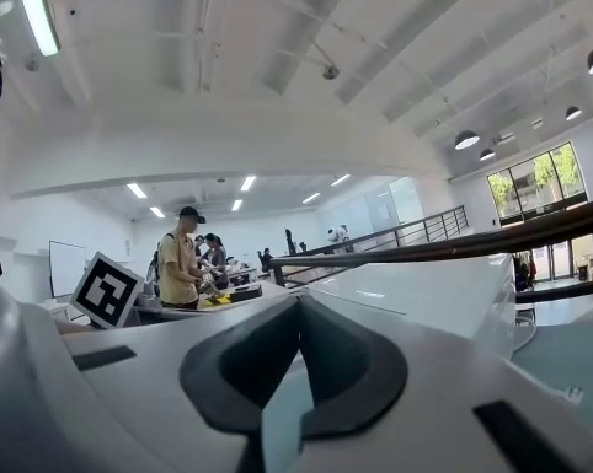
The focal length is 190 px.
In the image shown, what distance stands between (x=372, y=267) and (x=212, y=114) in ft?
8.888

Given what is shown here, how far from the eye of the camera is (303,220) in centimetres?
609.4

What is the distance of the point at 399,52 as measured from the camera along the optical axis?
185.5 cm

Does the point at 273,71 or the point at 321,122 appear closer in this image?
the point at 273,71

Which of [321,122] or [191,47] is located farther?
[321,122]

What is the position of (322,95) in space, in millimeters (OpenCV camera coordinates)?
(515, -2731, 2944)

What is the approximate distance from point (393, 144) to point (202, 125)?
162.30 inches

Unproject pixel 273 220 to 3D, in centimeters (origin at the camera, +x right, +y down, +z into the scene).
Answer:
(-74.5, -51.3, 602.8)

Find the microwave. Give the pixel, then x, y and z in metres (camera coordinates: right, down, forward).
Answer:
(421, 294), at (0.208, 0.104, 0.278)

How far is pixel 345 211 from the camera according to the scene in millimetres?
5702

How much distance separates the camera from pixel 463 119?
11.565 feet

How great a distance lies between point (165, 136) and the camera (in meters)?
1.817

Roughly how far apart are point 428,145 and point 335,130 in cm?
417.2

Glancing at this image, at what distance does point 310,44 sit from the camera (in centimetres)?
163.4

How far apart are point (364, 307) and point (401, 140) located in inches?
205.96

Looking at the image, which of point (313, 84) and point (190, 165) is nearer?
point (190, 165)

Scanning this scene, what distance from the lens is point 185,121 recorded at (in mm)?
1928

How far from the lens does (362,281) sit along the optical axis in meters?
0.460
